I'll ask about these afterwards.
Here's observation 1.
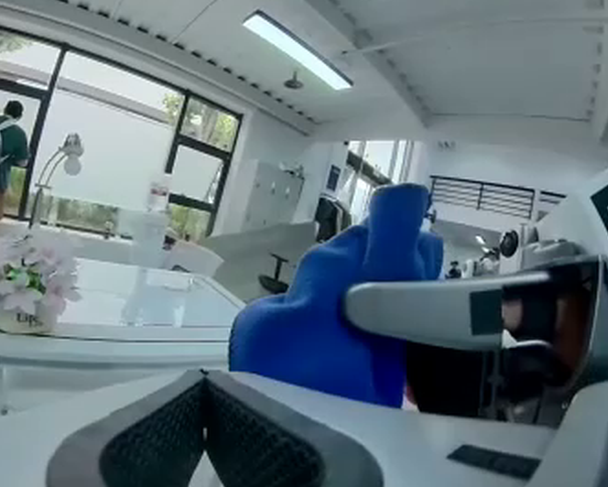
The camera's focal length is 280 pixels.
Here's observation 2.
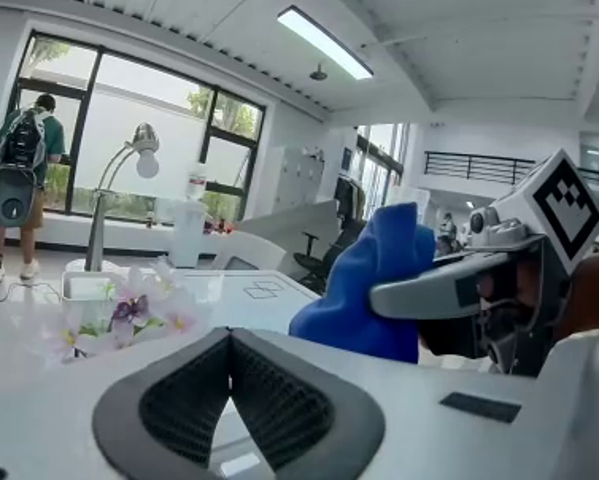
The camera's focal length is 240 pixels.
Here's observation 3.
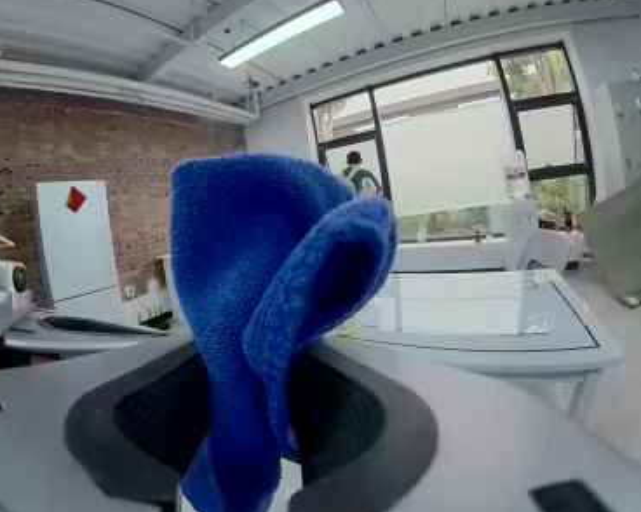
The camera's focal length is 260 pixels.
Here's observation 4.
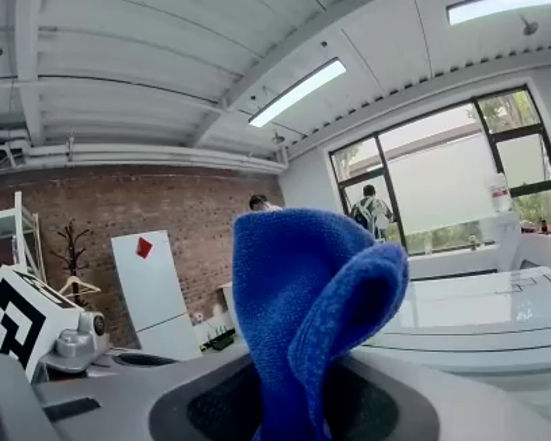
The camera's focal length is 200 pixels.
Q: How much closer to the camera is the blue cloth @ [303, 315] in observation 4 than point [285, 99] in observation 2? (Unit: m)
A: 3.34 m
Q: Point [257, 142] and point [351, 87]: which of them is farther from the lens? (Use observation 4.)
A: Point [257, 142]
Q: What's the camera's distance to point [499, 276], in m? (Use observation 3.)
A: 0.97 m
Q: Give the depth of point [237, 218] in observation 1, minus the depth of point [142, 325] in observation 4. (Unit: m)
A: 2.05 m
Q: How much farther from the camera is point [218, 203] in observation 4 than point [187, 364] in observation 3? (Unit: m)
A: 3.13 m
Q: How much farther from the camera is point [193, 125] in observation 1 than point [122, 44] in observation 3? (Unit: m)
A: 1.89 m
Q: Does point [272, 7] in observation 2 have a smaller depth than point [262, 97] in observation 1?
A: Yes
